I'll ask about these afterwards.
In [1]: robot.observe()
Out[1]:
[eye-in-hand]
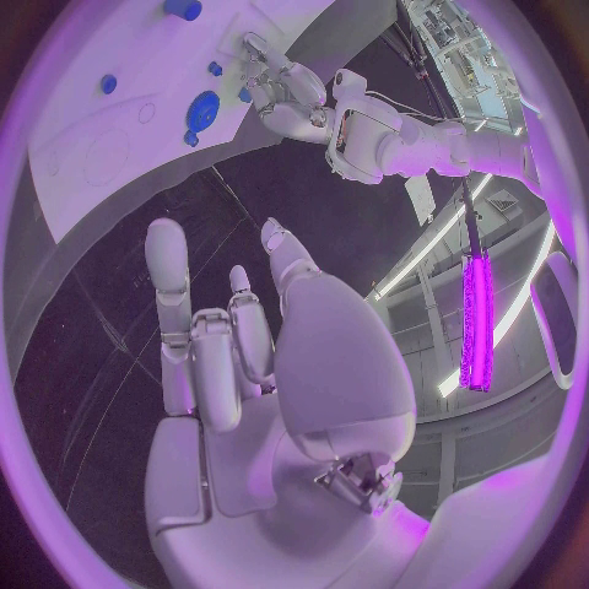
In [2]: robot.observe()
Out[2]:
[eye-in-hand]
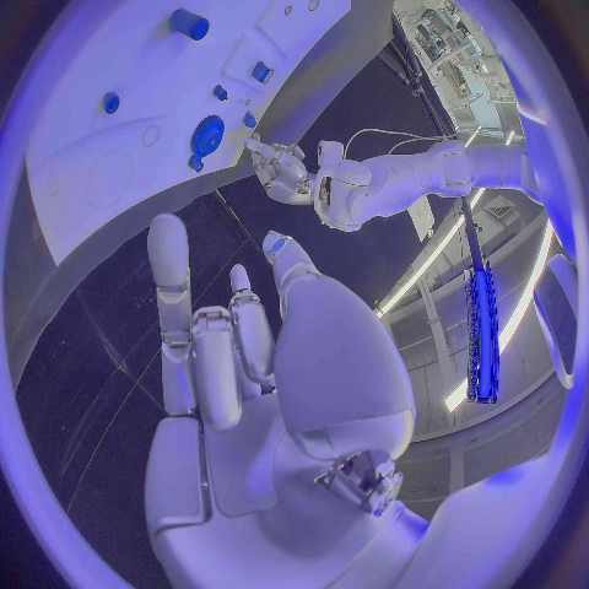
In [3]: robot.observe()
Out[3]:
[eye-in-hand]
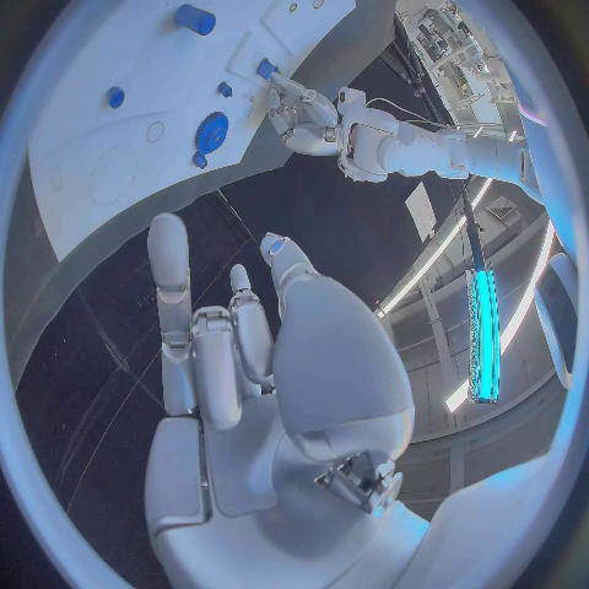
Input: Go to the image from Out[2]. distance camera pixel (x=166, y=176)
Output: 0.19m.
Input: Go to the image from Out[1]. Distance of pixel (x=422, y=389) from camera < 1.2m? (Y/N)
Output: N.
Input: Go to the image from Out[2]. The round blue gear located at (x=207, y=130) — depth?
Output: 0.18m.
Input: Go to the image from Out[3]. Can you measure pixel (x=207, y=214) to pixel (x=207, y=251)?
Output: 0.19m.
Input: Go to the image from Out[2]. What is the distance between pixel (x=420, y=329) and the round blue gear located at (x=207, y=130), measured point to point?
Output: 3.37m.
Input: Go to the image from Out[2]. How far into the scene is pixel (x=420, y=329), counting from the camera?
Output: 2.37m.
